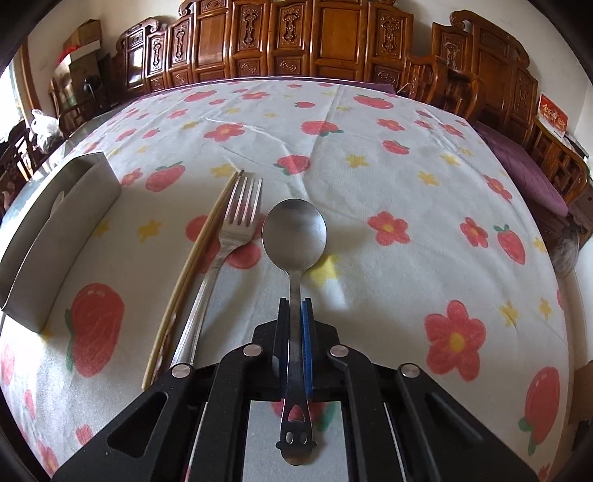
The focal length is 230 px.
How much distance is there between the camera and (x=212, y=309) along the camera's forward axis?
132mm

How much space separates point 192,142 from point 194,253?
0.194 metres

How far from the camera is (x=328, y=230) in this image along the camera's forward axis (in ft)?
0.548

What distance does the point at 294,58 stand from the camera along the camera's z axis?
33.16 inches

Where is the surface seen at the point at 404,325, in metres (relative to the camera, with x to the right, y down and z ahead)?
(0.067, 0.046, 0.124)

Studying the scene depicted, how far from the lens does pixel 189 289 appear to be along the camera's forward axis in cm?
13.9

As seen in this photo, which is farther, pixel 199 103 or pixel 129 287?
pixel 199 103

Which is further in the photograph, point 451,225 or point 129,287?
point 451,225

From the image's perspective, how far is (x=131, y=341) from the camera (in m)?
0.116

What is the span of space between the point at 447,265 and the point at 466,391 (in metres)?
0.096

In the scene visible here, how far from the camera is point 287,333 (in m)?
0.091

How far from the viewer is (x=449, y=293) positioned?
135 millimetres

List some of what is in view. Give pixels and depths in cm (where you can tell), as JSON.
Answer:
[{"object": "metal fork", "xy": [237, 223], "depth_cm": 16.9}, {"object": "cloth", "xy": [371, 156], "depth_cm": 23.0}, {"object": "metal spoon", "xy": [295, 230], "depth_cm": 15.4}, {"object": "tray", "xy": [56, 230]}]

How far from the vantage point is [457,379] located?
0.099m

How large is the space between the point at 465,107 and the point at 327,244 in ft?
2.406

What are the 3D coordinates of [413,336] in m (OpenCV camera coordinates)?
(0.073, 0.053, 0.119)

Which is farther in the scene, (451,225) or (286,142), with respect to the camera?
(286,142)

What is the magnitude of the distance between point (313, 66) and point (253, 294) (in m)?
1.186
